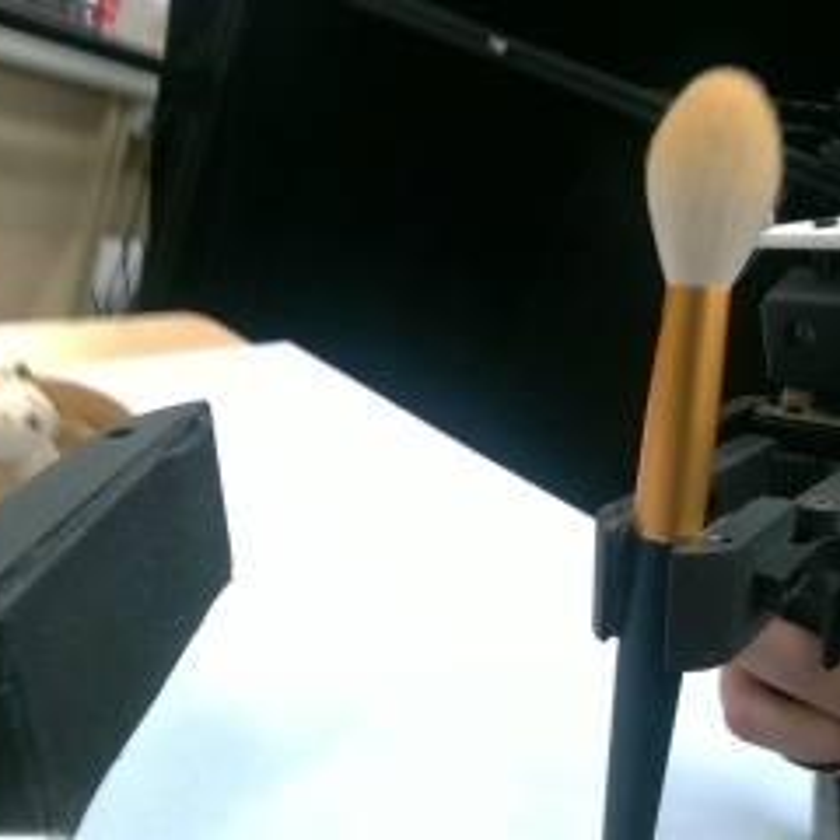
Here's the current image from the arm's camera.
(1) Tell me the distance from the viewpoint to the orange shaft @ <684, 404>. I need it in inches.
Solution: Approximately 5 inches.
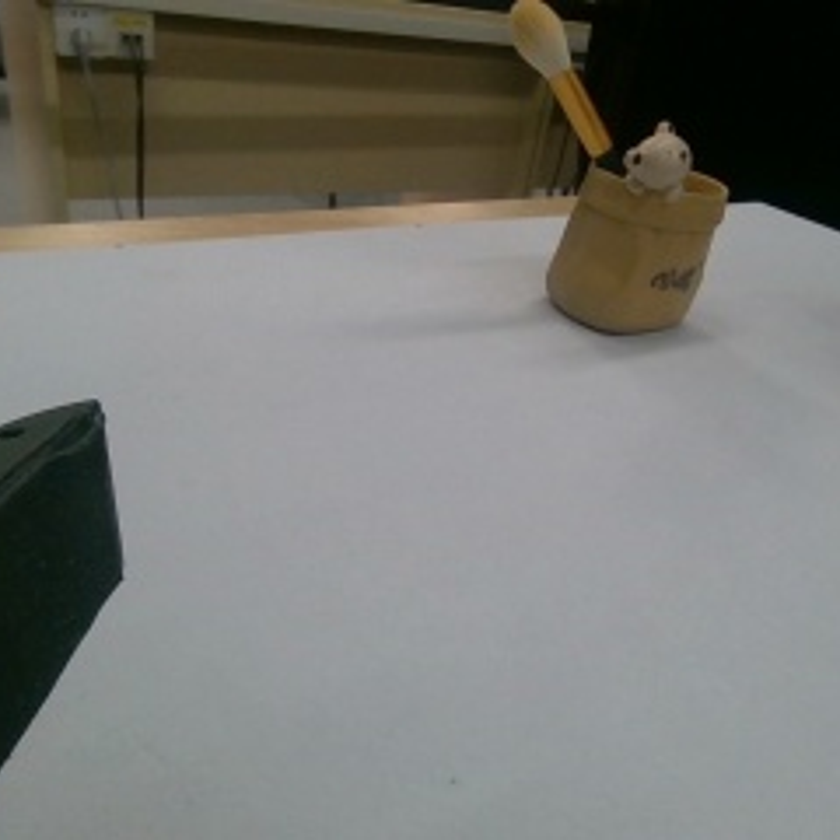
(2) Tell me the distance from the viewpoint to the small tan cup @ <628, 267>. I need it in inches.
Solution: Approximately 15 inches.
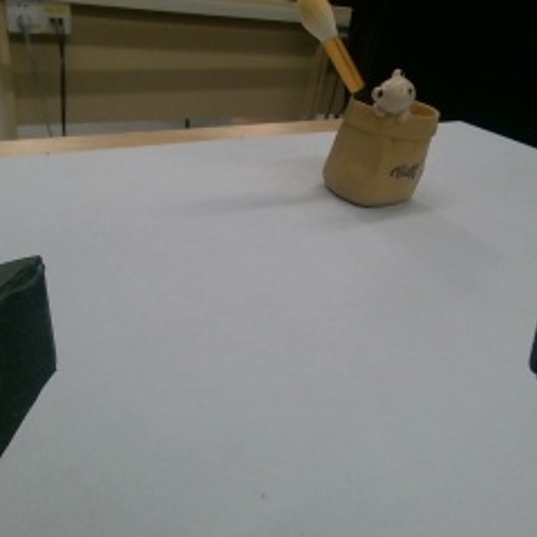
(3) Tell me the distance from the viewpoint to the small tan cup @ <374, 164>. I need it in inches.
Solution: Approximately 15 inches.
